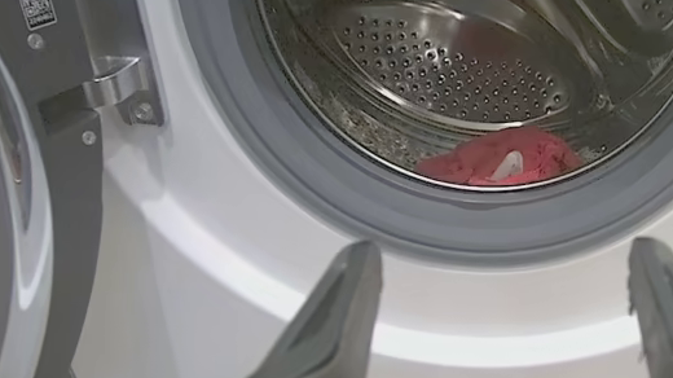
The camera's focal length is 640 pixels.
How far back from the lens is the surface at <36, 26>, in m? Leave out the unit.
0.340

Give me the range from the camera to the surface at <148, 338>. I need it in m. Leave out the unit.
0.514

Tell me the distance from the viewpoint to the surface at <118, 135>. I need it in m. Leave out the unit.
0.427

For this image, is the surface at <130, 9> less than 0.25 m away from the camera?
no

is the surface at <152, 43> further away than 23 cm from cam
yes

